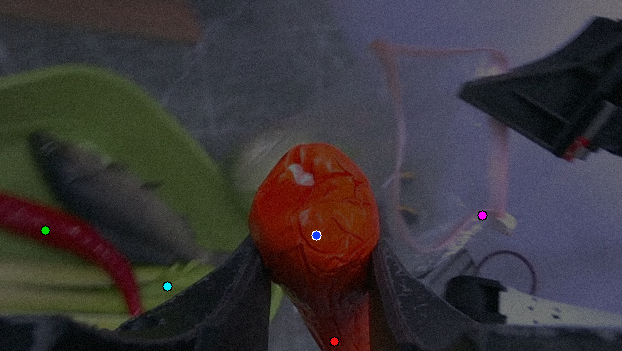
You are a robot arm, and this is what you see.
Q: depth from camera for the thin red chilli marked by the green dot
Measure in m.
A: 0.346 m
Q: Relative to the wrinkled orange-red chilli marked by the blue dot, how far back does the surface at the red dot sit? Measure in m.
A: 0.034 m
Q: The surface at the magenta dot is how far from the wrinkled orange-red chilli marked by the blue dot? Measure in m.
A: 0.274 m
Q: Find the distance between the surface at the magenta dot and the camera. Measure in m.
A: 0.349 m
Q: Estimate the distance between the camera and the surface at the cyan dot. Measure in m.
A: 0.399 m
